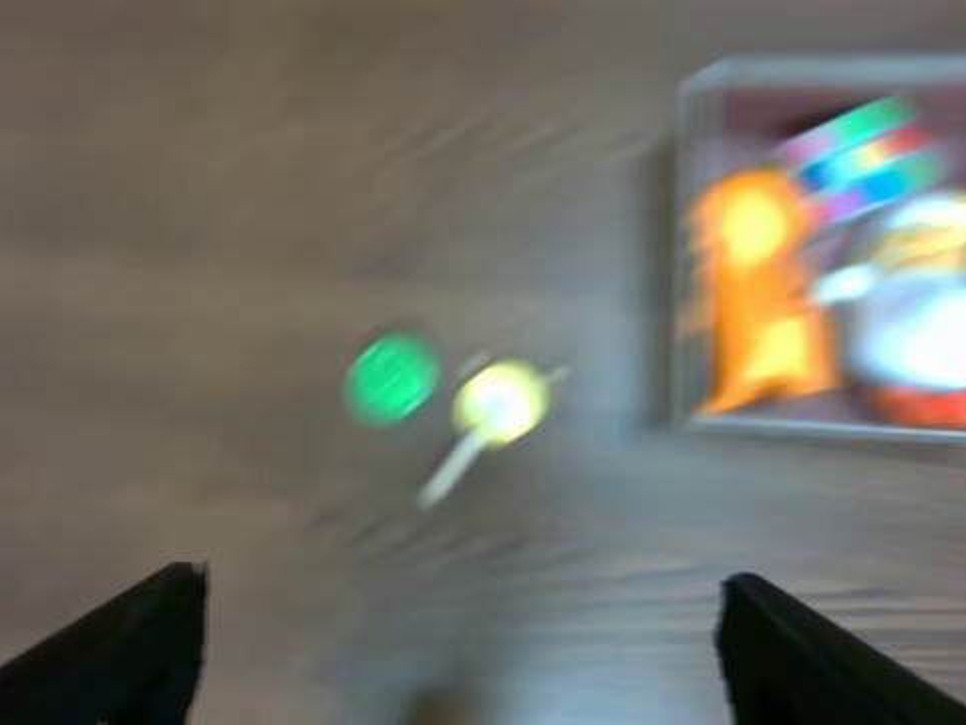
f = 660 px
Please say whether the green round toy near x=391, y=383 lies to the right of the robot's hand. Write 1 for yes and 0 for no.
0
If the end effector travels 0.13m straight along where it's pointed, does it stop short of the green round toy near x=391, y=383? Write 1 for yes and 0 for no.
1
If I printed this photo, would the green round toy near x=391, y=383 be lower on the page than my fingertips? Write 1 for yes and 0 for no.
0
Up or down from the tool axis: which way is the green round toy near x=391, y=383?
down
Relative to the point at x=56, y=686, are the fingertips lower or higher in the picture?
higher
